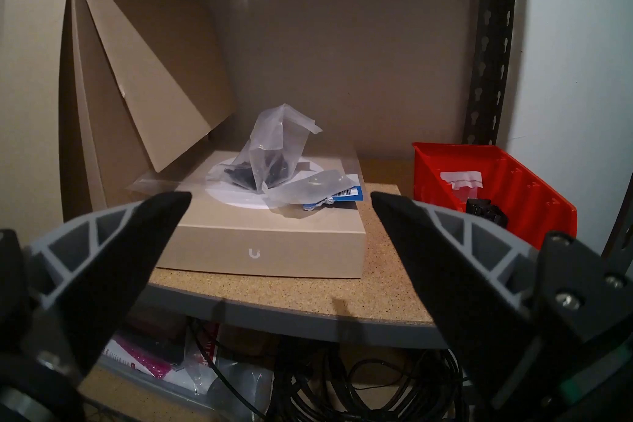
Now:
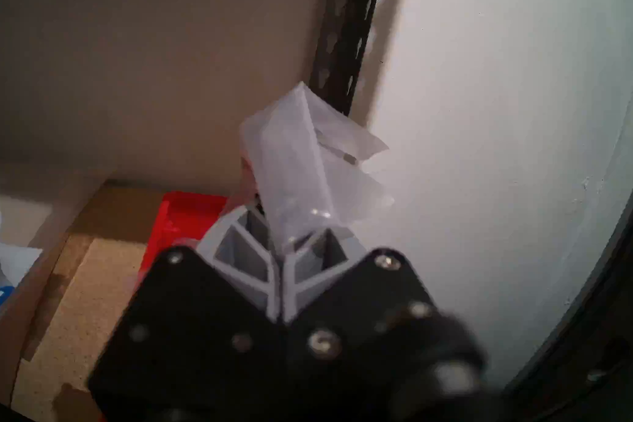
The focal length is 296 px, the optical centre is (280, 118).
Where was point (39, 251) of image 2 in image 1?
[356, 175]
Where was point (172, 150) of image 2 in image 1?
[376, 130]
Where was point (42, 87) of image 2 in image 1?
[288, 98]
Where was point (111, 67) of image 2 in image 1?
[335, 80]
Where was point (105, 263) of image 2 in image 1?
[367, 192]
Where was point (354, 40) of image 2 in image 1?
[501, 40]
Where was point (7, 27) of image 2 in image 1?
[262, 62]
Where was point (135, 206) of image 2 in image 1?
[362, 166]
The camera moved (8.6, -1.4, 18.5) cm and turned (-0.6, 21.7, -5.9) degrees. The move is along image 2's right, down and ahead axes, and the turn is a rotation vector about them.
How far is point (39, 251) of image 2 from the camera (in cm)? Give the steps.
In image 1: (356, 175)
Lens distortion: too large to triangulate
Depth by eye ≈ 14.4 cm
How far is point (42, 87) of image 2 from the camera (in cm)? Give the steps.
In image 1: (288, 98)
Lens distortion: too large to triangulate
Depth by eye ≈ 28.7 cm
